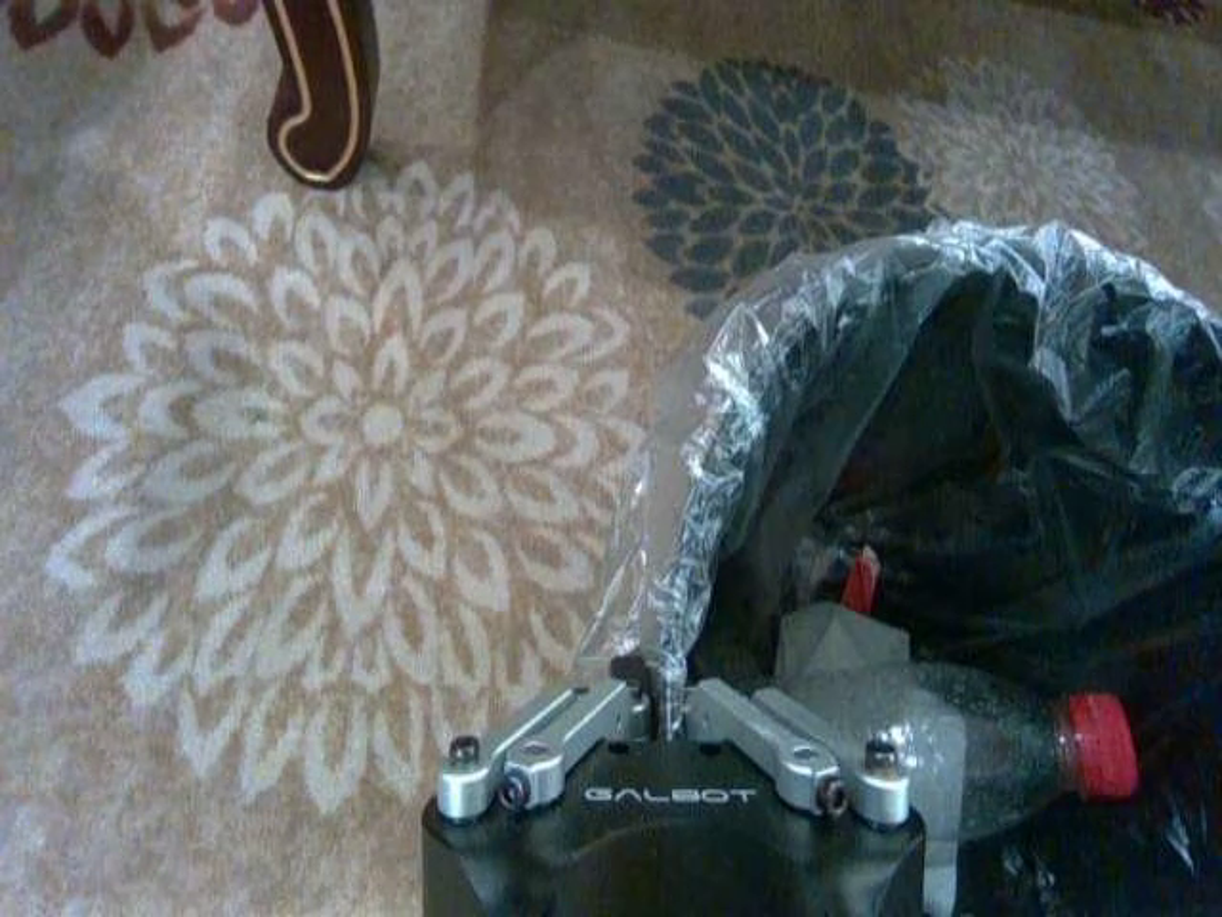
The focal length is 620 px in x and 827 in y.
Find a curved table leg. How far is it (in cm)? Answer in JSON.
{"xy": [319, 119], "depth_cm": 53.3}
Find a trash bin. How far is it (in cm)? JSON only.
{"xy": [986, 405], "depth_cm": 21.0}
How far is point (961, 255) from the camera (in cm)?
18.3
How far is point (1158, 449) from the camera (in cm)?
19.6
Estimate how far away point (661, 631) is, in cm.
15.7
